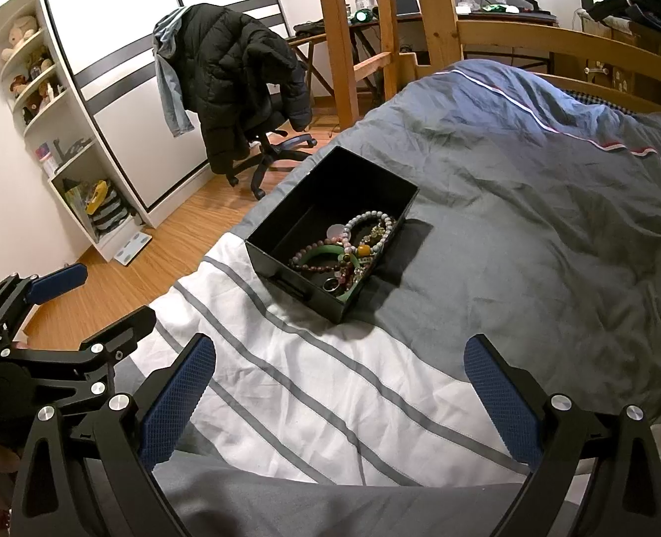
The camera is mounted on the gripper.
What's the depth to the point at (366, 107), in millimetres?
About 2045 mm.
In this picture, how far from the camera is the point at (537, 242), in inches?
Around 11.7 in.
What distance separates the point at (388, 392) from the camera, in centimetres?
The depth is 24.9 cm.
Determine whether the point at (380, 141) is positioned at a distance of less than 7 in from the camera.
no
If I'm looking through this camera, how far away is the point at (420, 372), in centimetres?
Around 25.6 cm.
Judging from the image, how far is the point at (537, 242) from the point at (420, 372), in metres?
I'd say 0.206 m.
